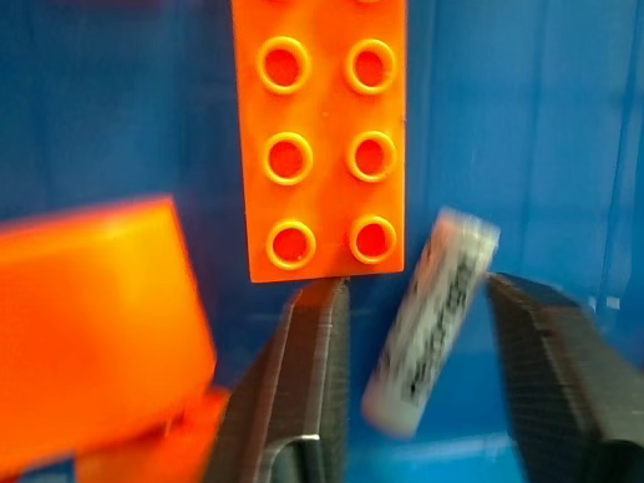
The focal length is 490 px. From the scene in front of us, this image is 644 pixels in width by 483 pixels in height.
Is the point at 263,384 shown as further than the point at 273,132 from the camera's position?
No

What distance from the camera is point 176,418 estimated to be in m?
0.09

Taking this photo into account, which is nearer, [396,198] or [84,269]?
[84,269]

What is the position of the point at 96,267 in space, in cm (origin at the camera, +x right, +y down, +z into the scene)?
(-3.2, 0.4, 7.0)

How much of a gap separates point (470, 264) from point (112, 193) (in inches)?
2.91

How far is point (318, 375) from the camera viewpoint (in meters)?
0.06

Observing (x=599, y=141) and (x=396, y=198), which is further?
(x=599, y=141)

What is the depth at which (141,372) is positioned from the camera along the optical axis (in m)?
0.07

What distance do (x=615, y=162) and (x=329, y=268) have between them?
82mm

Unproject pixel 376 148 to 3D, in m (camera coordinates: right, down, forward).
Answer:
(0.010, -0.017, 0.089)

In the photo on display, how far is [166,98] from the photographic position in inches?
3.73

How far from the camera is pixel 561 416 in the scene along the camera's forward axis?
6.1 cm

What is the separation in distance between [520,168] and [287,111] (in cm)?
6.2

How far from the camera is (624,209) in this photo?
0.12 m

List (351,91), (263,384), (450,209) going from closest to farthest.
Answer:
(263,384) → (351,91) → (450,209)

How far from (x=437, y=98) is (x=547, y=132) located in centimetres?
3.0

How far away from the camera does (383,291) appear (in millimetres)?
116

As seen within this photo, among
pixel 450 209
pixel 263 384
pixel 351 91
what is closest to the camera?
pixel 263 384

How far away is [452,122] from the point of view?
0.11 meters

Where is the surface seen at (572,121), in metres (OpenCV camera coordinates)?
(0.060, -0.029, 0.116)

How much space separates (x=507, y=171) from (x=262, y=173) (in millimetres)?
62

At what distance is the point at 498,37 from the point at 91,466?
12.0 centimetres

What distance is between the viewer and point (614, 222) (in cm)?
12.4
